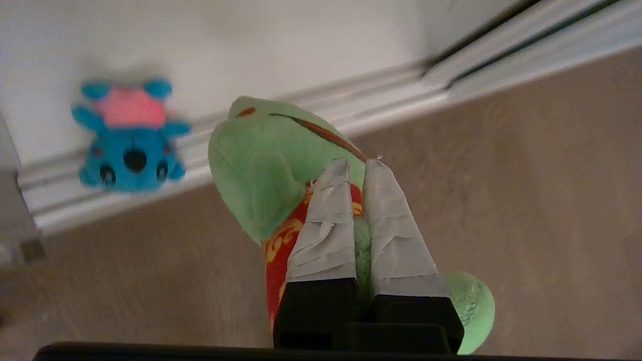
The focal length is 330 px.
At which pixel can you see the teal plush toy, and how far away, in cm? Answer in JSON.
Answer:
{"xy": [128, 141], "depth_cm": 49.9}

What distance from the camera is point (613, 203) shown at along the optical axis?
3.507 feet

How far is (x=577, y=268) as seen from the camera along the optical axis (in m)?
0.947

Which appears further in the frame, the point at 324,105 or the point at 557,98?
the point at 557,98

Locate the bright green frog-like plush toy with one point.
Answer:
(261, 160)

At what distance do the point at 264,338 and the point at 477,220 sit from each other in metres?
0.627

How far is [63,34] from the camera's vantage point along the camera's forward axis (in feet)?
1.805

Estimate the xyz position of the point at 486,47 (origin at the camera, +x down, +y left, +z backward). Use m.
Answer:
(-0.246, -0.297, -0.578)

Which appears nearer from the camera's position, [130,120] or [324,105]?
[130,120]

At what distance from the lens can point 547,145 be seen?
1.032 m

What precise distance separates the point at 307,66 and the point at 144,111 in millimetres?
334

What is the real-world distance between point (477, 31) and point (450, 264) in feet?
1.802

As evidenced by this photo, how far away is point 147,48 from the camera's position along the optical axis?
1.939 feet

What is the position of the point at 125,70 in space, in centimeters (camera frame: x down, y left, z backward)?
(-20.3, 34.9, -57.6)

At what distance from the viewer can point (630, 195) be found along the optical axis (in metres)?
1.098

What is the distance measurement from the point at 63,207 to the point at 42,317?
0.680 ft

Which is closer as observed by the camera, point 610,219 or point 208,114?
point 208,114

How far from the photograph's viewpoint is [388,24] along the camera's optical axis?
768 millimetres

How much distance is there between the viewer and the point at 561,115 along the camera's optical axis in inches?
42.14
